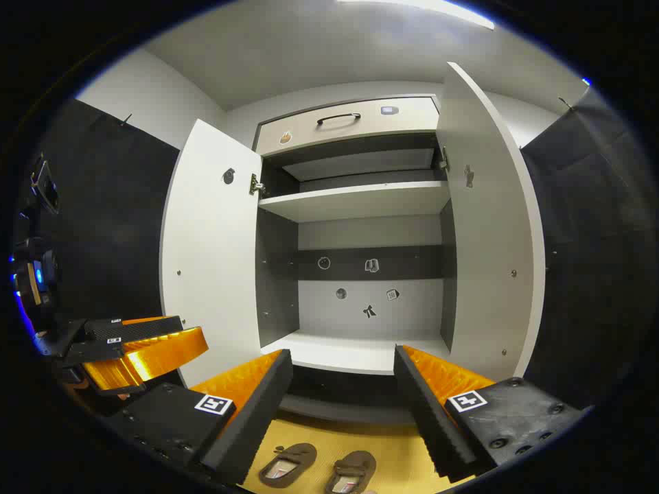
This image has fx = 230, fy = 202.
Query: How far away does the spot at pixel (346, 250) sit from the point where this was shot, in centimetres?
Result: That's 72.7 centimetres.
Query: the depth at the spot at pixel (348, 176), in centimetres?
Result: About 75.3 centimetres from the camera.
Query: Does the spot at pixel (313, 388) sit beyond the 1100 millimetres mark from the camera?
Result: No
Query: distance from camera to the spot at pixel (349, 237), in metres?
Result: 0.730 metres, roughly.
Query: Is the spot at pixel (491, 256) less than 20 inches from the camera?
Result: Yes
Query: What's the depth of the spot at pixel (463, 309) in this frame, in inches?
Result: It's 12.7 inches away.
